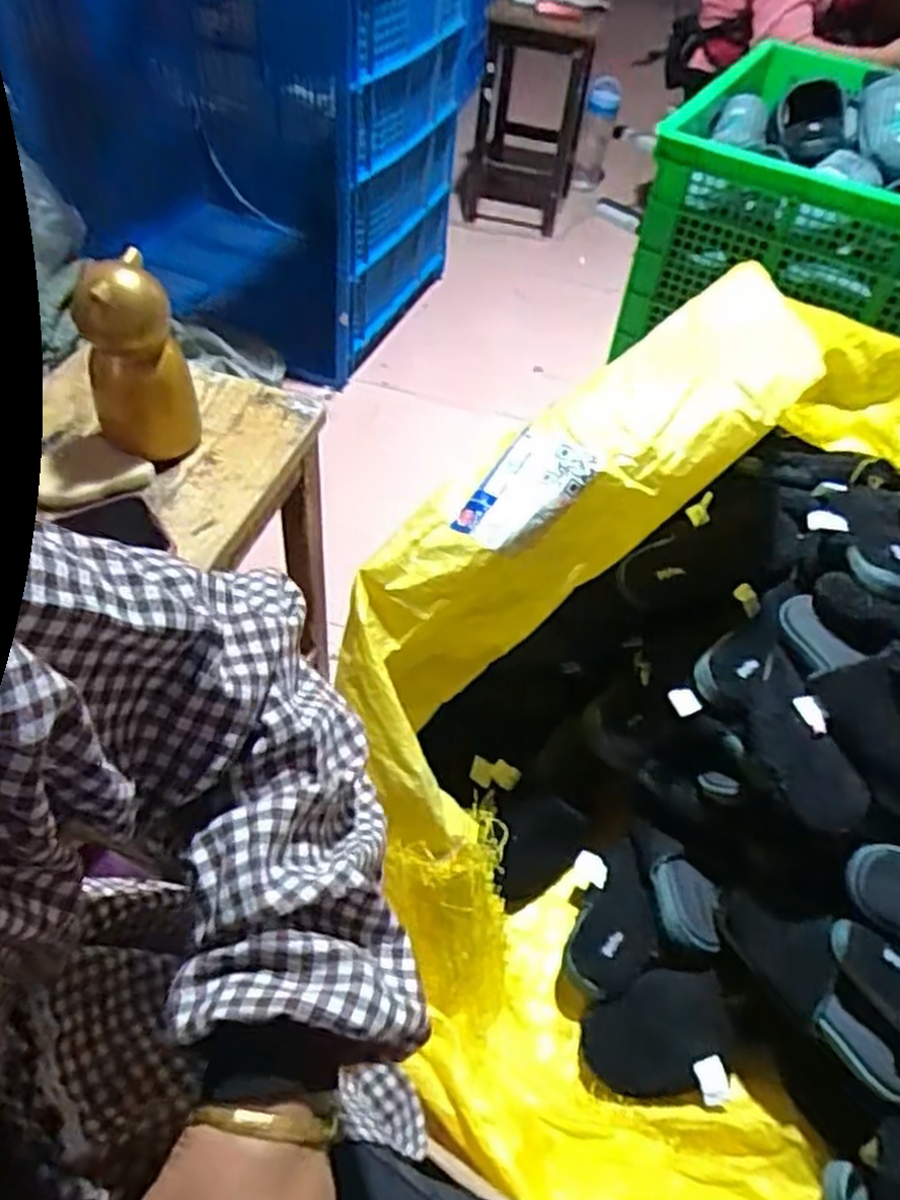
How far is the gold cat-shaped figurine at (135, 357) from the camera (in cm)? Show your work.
Endpoints: (106, 259), (163, 466)
Real size ≈ 17.4 cm
Size in pixels = √((163 − 106)² + (466 − 259)²) = 215 px
Focal length ≈ 800 px
Depth = focal length × real size ÷ size in pixels = 800 × 17.4 ÷ 215 = 64.7 cm
